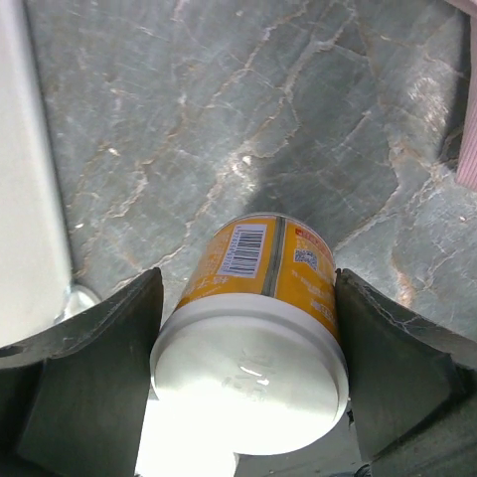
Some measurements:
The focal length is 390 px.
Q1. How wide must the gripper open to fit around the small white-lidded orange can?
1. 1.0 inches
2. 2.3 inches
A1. 2

